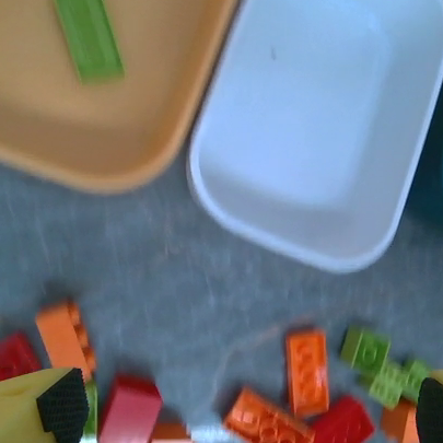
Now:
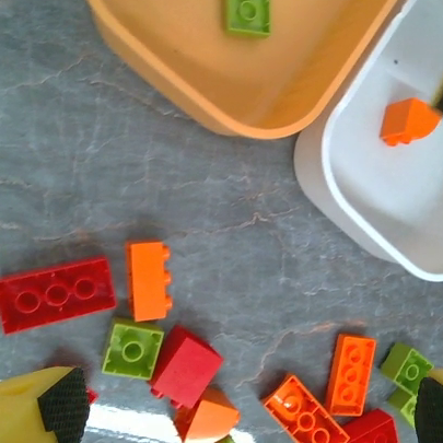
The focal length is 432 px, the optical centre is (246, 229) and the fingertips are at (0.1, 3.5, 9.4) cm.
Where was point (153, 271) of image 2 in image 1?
[63, 334]
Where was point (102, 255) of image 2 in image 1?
[20, 331]
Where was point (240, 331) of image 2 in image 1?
[182, 363]
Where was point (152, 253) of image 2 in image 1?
[58, 317]
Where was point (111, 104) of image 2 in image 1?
out of view
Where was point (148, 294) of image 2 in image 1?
[64, 359]
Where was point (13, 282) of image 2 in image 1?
out of view
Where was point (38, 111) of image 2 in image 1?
out of view
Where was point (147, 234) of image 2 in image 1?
[59, 298]
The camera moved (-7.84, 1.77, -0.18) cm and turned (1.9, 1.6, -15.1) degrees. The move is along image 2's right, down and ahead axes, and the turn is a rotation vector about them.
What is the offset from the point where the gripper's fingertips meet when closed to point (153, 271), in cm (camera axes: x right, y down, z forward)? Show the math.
In image 1: (63, 334)
Lens distortion: small
Corrected for the turn = (63, 334) rotated by (-1.9, -1.6, 15.1) degrees = (24, 296)
Disparity in x = 24 - 153 = -129 px
Pixels from centre = 24 - 246 = -222 px
Depth = (focal length * move right - pixels from centre * move ahead) / disparity = (432 * (-7.84) - (-222) * (-0.18)) / (-129) = (-3386.88 - 39.96) / (-129) = -3426.84 / (-129) = 26.6 cm
Right of the camera = (x - centre x) * depth / focal length = (153 - 246) * 26.6 / 432 = -5.7 cm
Down from the camera = (y - centre y) * depth / focal length = (271 - 229) * 26.6 / 432 = 2.6 cm
Offset = (right, down, depth) - fingertips = (-5.7, 2.6, 26.6) - (0.1, 3.5, 9.4) = (-5.8, -0.9, 17.2) cm
Between the fingers? no
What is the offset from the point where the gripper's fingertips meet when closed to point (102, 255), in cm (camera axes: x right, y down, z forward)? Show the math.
In image 1: (20, 331)
Lens distortion: small
Corrected for the turn = (20, 331) rotated by (-1.9, -1.6, 15.1) degrees = (-18, 282)
Disparity in x = -18 - 102 = -120 px
Pixels from centre = -18 - 246 = -264 px
Depth = (focal length * move right - pixels from centre * move ahead) / disparity = (432 * (-7.84) - (-264) * (-0.18)) / (-120) = (-3386.88 - 47.52) / (-120) = -3434.4 / (-120) = 28.6 cm
Right of the camera = (x - centre x) * depth / focal length = (102 - 246) * 28.6 / 432 = -9.5 cm
Down from the camera = (y - centre y) * depth / focal length = (255 - 229) * 28.6 / 432 = 1.7 cm
Offset = (right, down, depth) - fingertips = (-9.5, 1.7, 28.6) - (0.1, 3.5, 9.4) = (-9.6, -1.8, 19.2) cm
Between the fingers? no
